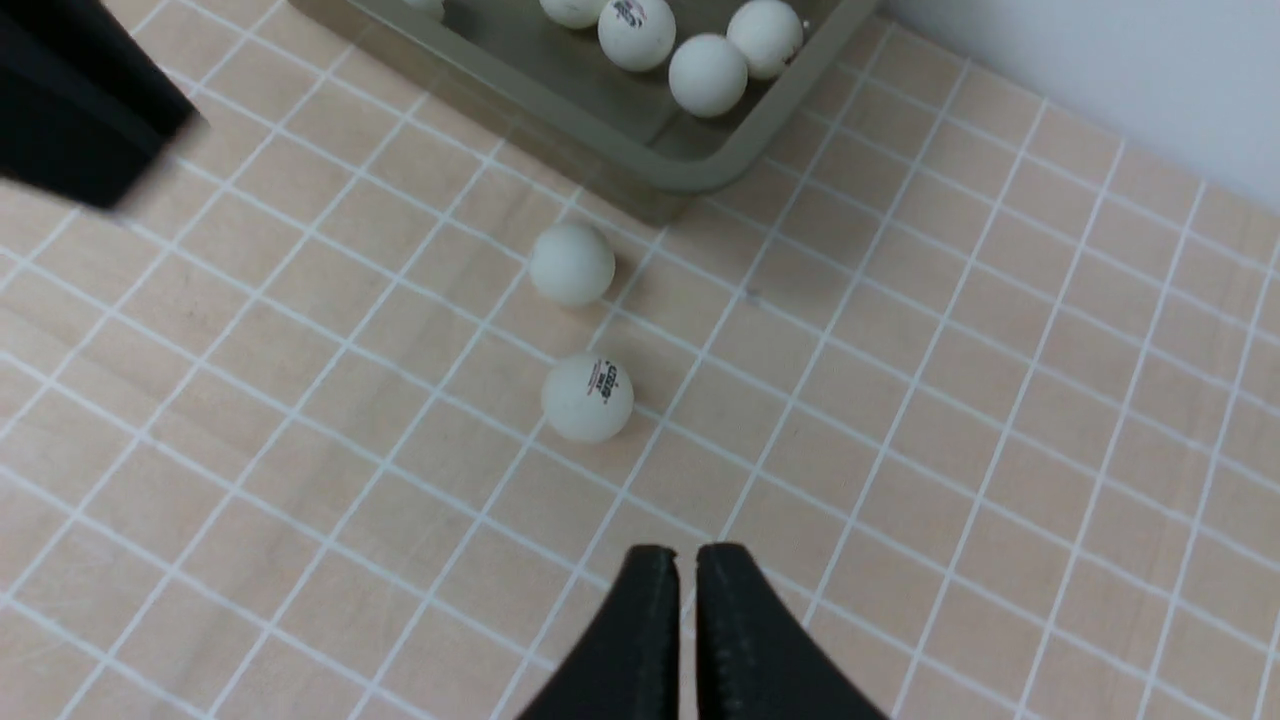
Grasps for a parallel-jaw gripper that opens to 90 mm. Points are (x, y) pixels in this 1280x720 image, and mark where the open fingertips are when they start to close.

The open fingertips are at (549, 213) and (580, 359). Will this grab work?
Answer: No

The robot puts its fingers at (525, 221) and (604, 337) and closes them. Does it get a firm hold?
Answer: Yes

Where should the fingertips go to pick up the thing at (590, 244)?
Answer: [[510, 224], [633, 326]]

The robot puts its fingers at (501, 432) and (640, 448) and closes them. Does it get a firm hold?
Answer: No

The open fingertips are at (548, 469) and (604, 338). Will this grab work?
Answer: Yes

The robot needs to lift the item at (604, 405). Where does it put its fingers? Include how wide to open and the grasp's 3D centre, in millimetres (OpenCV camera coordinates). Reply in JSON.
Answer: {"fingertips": [[518, 399], [655, 411]], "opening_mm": 61, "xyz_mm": [-32, 13, 407]}

